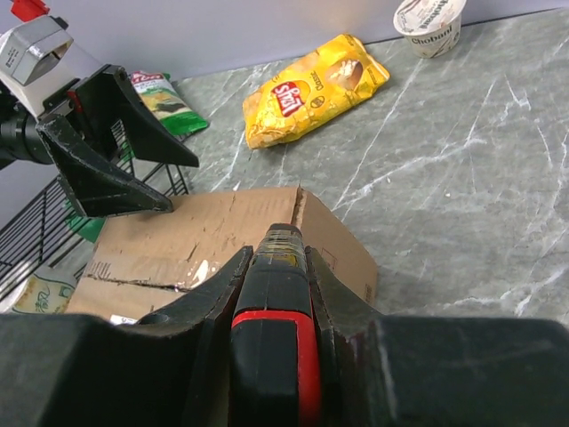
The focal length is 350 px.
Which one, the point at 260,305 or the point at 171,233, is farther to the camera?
the point at 171,233

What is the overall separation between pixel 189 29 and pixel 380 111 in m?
0.46

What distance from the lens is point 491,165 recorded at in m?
0.40

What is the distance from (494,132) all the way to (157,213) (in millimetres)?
390

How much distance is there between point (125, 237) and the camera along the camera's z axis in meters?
0.36

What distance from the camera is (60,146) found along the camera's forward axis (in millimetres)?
276

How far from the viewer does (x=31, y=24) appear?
25.6 cm

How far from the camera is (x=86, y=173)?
1.009ft

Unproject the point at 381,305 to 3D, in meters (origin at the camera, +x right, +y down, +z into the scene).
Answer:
(0.101, 0.104, 0.388)

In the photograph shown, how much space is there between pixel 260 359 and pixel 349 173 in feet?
1.43

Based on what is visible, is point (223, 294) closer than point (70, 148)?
Yes

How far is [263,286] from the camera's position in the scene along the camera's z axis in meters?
0.10

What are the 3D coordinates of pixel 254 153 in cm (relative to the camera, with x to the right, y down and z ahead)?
(-6.3, -10.2, 61.0)

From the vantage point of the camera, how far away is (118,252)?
0.35 metres

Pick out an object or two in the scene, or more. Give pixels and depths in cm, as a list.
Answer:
- probable cutter [276, 302]: 8.7 cm

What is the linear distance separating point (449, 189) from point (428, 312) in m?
0.14

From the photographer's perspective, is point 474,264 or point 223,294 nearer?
point 223,294

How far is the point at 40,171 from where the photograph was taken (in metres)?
0.82
